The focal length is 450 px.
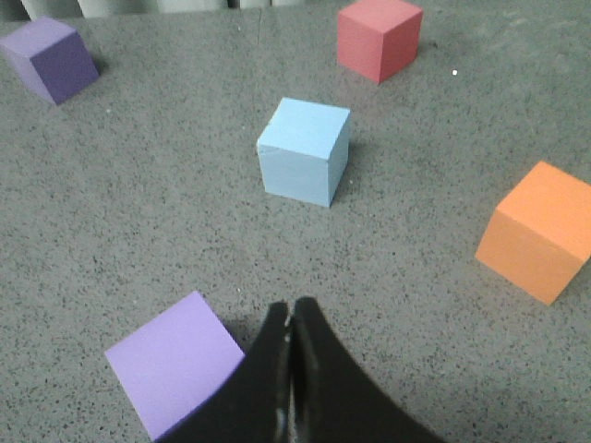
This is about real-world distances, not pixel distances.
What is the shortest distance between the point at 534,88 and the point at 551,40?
94 mm

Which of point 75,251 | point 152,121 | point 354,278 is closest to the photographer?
point 354,278

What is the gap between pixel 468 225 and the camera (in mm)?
367

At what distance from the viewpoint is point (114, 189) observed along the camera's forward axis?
41.4 cm

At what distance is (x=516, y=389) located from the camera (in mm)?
289

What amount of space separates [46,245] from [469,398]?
340 millimetres

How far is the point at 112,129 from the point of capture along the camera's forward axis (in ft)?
1.525

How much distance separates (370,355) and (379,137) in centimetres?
21.4

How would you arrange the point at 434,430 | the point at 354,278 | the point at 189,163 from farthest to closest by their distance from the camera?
the point at 189,163
the point at 354,278
the point at 434,430

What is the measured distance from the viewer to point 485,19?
0.547 meters

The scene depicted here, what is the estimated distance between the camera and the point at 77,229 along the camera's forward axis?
389 millimetres

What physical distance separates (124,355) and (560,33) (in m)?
0.555

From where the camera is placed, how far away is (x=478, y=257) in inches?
13.53

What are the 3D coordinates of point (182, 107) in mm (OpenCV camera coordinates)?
(-116, -109, 481)

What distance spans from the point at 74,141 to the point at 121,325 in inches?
8.56

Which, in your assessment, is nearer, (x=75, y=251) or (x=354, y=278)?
(x=354, y=278)

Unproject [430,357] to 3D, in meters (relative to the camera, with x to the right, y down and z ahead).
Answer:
(0.092, 0.098, 0.304)

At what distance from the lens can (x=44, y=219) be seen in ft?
1.304

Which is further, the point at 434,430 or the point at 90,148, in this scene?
the point at 90,148

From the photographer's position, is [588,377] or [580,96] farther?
[580,96]

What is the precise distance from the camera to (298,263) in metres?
0.355

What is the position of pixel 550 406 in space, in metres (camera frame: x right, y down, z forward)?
(0.159, 0.120, 0.281)

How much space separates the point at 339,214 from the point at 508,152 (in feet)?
0.549
